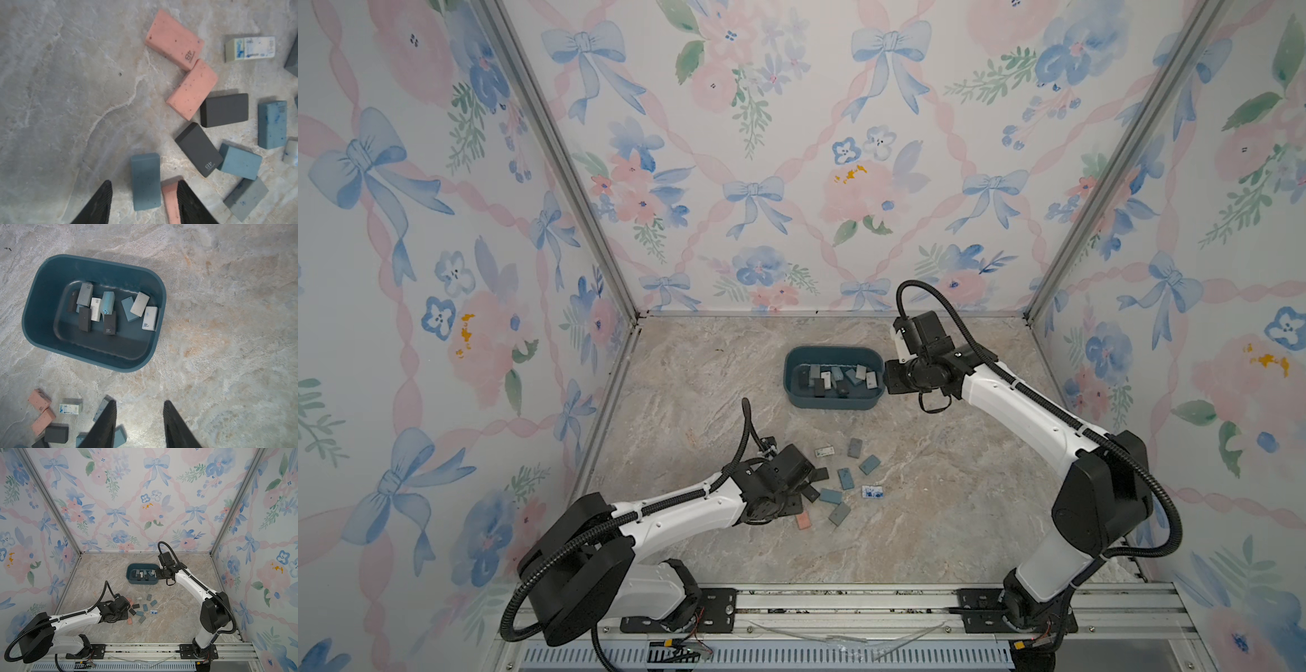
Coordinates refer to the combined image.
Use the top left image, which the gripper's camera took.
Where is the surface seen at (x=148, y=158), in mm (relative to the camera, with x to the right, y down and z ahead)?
(-1, 37, 105)

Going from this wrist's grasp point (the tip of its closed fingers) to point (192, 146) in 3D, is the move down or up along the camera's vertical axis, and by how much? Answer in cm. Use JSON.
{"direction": "up", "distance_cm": 2.3}

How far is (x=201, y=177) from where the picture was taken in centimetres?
12.8

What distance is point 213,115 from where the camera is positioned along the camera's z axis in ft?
0.369

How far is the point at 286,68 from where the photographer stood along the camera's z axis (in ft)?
0.441

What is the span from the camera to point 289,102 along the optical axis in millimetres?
143

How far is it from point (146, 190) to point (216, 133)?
0.085 m

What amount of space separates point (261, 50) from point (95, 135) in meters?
0.159

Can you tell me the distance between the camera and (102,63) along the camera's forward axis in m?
0.098

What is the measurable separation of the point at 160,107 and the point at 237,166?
0.093 metres

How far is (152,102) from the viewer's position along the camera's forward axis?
110mm

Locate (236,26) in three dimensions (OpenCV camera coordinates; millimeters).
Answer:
(81, -74, 119)

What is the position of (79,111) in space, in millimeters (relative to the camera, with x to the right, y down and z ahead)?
(-55, 0, 98)

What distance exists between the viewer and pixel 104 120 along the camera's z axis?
0.103 metres

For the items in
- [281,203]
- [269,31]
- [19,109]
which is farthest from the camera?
[281,203]

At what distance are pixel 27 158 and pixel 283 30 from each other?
25.7 centimetres

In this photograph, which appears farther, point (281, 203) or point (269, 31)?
point (281, 203)

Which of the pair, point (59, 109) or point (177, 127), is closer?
point (59, 109)

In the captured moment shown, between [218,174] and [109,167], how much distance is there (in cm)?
11.0

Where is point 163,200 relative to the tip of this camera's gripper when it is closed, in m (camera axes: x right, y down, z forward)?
(0.017, 0.028, 0.027)

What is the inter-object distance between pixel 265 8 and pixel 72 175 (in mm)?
226

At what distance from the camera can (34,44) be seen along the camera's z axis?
8.7cm

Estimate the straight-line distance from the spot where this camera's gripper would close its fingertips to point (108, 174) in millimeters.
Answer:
36

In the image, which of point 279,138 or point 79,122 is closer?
point 79,122

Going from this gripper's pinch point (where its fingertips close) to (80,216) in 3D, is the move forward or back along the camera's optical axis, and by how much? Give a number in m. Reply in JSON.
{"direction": "back", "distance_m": 0.034}

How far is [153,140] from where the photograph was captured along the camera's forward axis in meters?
0.113

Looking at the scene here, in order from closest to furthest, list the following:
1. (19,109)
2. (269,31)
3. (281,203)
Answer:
(19,109) → (269,31) → (281,203)
